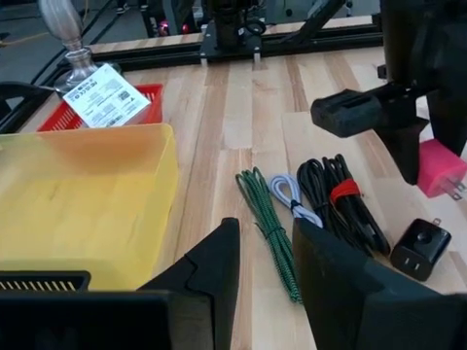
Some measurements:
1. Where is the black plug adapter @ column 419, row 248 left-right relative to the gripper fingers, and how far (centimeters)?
right 13.6 centimeters
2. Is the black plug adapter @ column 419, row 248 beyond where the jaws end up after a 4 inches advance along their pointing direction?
yes
